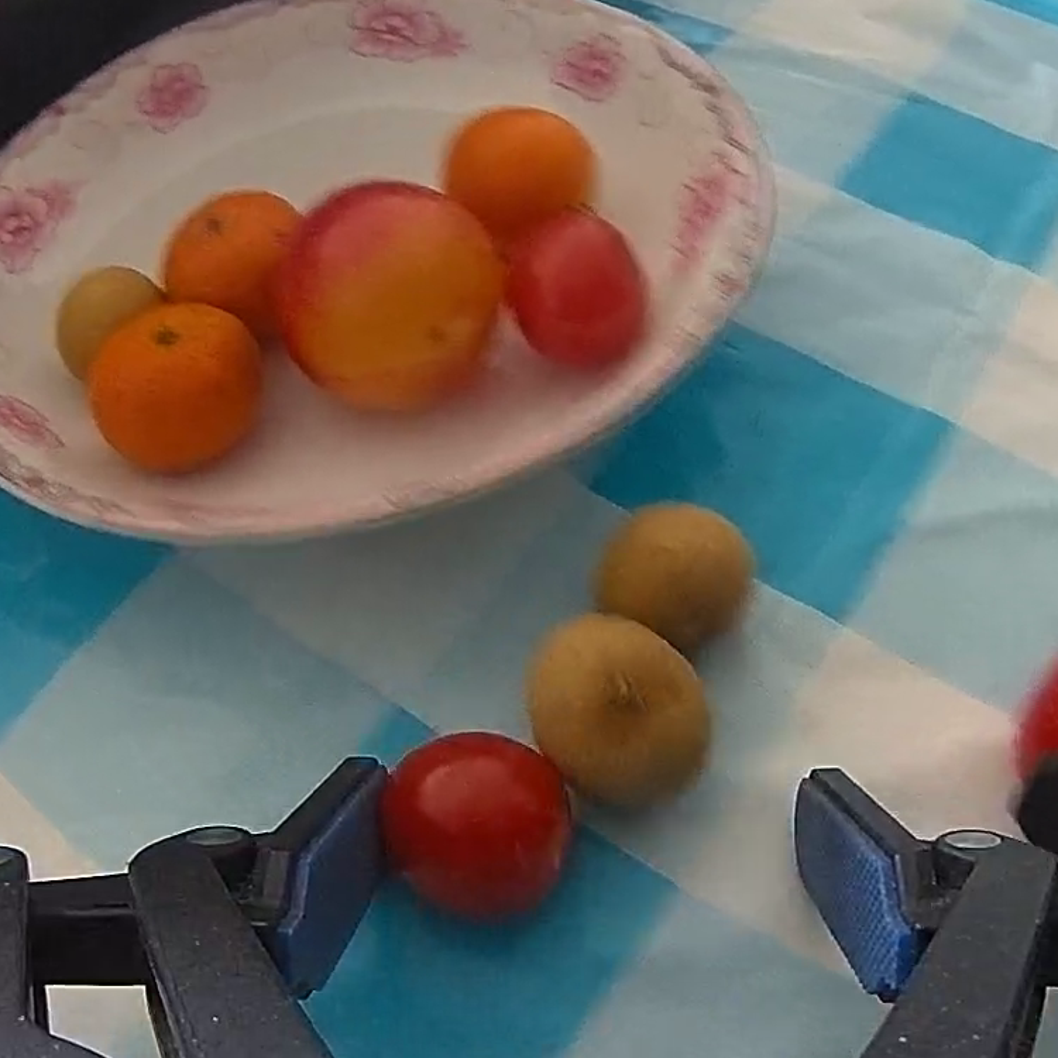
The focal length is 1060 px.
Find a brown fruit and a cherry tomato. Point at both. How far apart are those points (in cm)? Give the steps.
Brown fruit: pixel (618, 711), depth ≈ 15.0 cm
Cherry tomato: pixel (477, 818), depth ≈ 13.5 cm
Offset in the image plane ≈ 2.2 cm
Depth offset = 15.0 − 13.5 = 1.5 cm
Distance = √(offset in the image plane² + depth offset²) = √(2.2² + 1.5²) = 2.7 cm
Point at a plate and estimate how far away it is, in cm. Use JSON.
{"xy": [305, 93], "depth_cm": 25.3}
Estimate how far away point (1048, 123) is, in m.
0.26
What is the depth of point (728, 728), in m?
0.17
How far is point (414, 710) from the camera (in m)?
0.17
